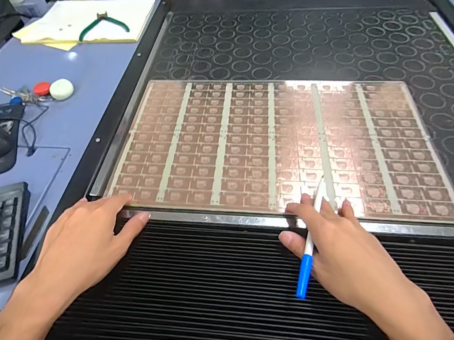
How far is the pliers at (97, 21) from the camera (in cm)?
74.8
